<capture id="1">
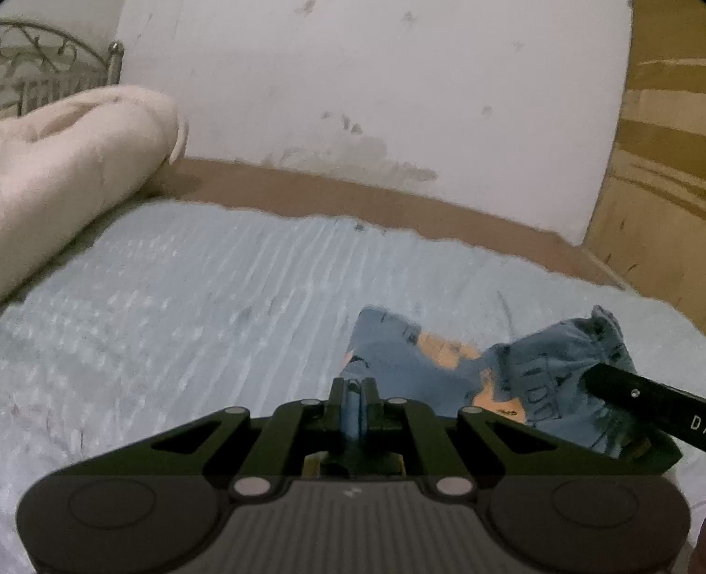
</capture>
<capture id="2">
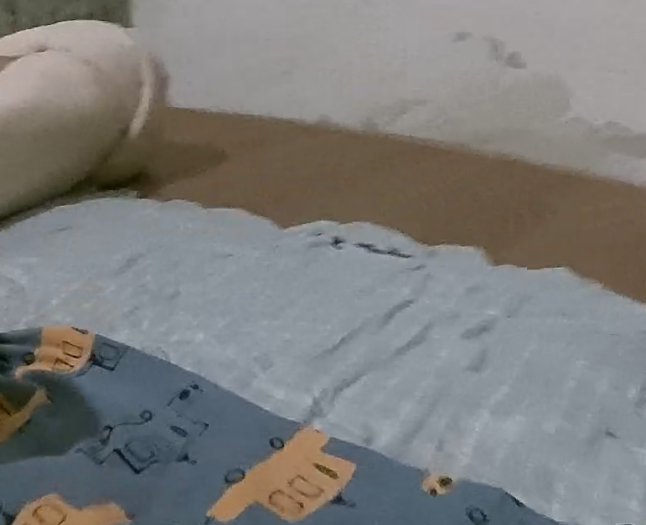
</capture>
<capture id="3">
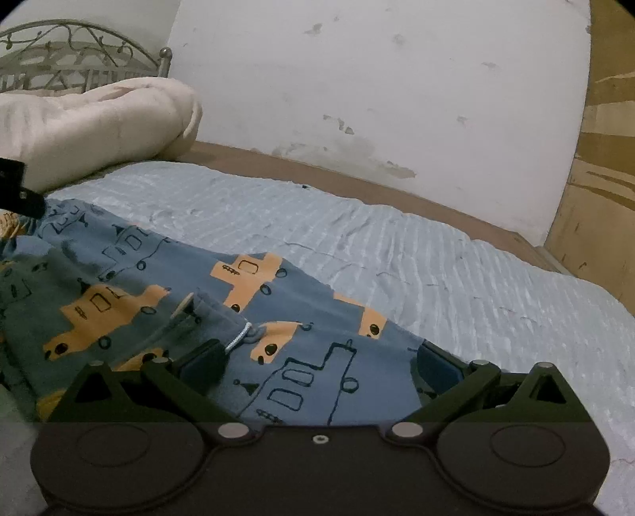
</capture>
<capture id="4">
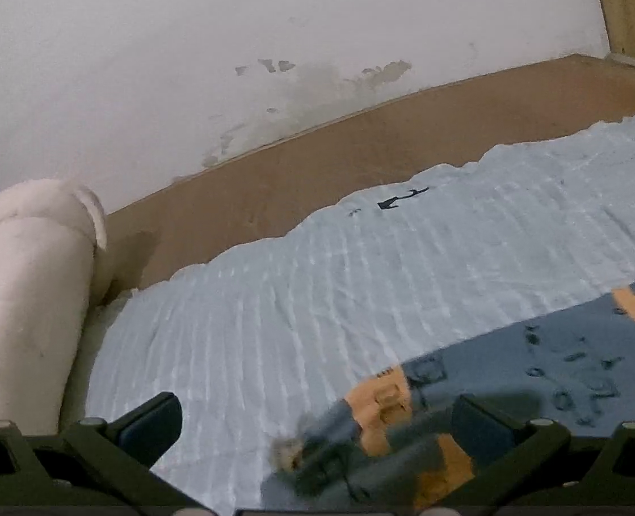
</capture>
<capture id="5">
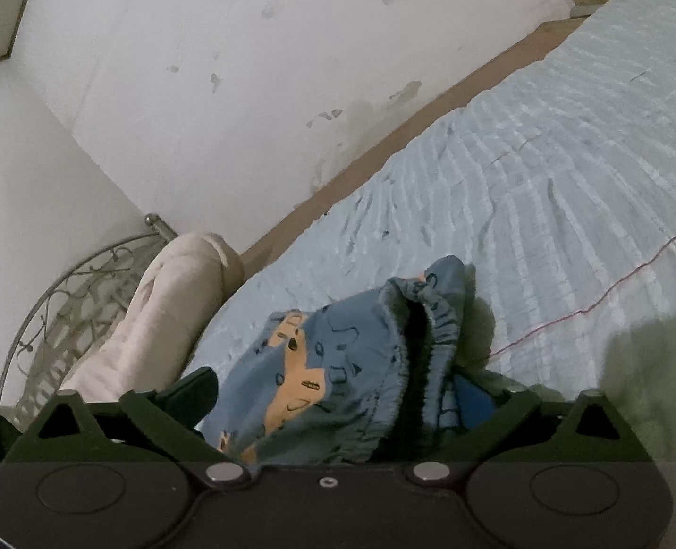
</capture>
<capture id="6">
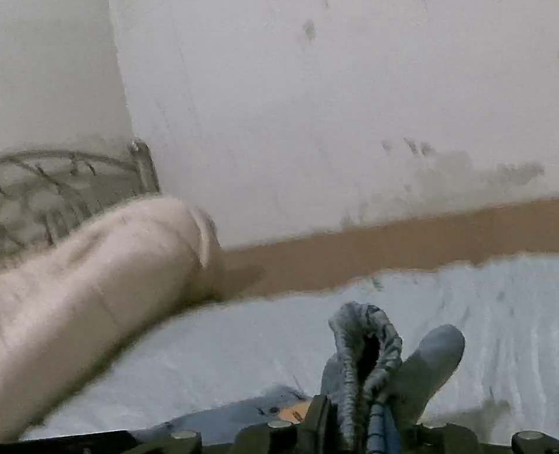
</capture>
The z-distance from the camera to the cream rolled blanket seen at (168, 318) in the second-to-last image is 0.749 m.
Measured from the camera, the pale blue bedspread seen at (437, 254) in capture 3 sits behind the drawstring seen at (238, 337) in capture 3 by 0.221 m.
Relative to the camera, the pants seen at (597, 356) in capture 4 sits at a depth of 0.215 m.
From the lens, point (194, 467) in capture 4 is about 0.276 m away.
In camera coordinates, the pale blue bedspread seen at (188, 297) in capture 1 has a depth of 0.311 m.
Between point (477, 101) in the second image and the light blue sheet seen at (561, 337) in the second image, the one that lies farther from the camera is point (477, 101) in the second image.
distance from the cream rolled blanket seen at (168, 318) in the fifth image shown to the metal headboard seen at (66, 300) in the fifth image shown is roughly 1.047 m
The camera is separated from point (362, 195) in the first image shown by 1.069 m.
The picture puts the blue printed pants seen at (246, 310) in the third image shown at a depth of 0.183 m.
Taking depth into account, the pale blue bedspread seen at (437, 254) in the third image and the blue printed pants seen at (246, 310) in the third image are 0.286 m apart.
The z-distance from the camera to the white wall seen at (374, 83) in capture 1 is 1.138 m.
